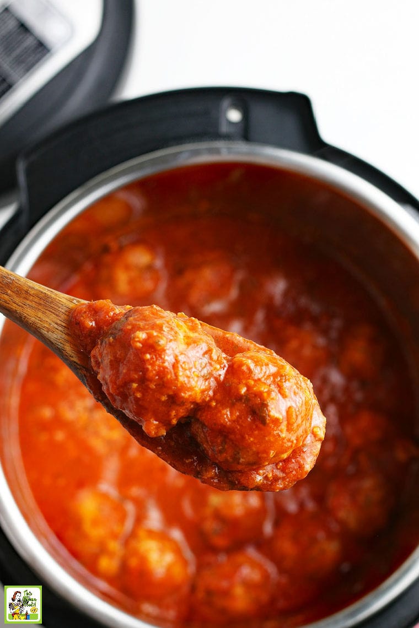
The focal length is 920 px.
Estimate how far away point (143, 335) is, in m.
0.273
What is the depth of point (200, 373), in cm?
27.9
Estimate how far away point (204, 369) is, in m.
0.280
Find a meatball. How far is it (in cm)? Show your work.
Location: (157, 367)
Edges: (95, 346), (215, 386)
Size in pixels = sqrt((215 - 95)^2 + (386 - 346)^2) = 126 px
Actual size ≈ 3.8 cm
Distance = focal length * actual size / size in pixels = 920 * 3.8 / 126 = 27.7 cm
